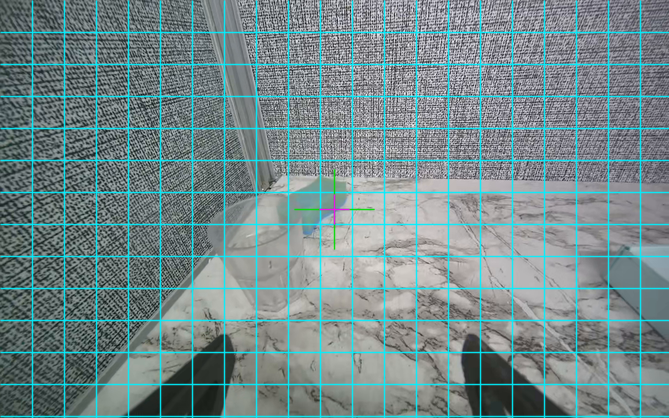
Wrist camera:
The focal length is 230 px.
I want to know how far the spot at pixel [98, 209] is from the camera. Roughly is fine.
about 25 cm
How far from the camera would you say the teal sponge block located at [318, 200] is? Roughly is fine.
about 36 cm
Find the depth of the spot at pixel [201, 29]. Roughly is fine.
about 38 cm
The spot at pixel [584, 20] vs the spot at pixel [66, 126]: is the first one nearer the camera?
no
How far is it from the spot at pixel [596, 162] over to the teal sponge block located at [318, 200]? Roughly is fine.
about 52 cm
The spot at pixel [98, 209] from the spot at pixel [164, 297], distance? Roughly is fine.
about 14 cm
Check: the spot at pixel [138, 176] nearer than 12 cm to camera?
no
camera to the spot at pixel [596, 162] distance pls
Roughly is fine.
about 44 cm
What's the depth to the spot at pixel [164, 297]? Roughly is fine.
about 32 cm
